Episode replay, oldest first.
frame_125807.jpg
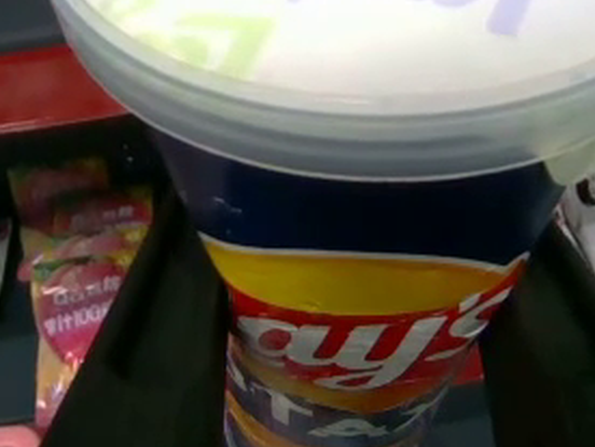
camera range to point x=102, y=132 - 783mm.
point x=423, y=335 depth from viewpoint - 85mm.
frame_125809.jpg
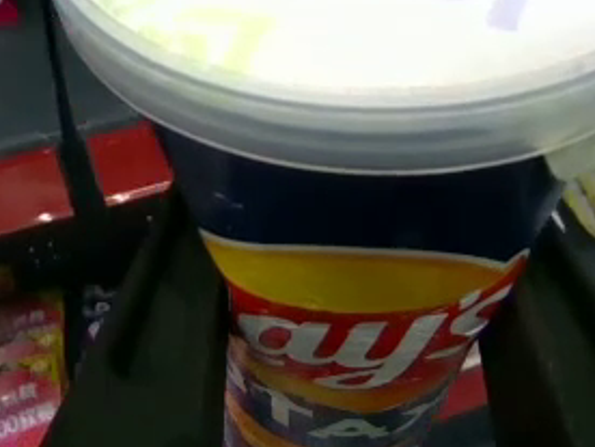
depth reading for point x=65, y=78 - 411mm.
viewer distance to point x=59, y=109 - 394mm.
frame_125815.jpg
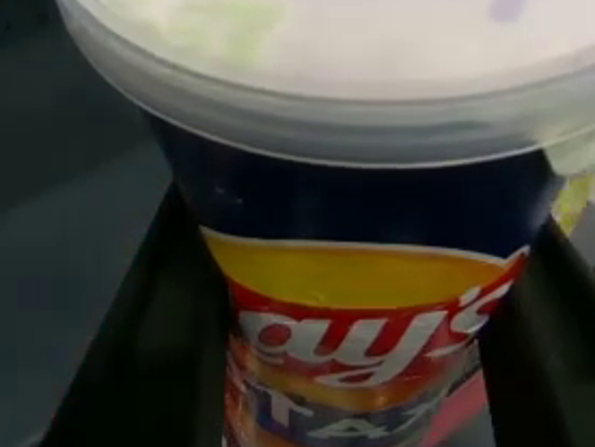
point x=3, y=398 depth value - 314mm.
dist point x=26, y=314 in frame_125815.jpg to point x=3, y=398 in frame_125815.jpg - 44mm.
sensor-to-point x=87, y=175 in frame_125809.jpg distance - 382mm.
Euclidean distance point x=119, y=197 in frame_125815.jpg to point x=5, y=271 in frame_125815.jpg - 72mm.
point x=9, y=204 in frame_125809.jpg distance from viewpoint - 366mm.
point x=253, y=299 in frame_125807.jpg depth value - 84mm.
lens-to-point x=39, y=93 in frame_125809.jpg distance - 400mm.
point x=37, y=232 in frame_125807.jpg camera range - 781mm.
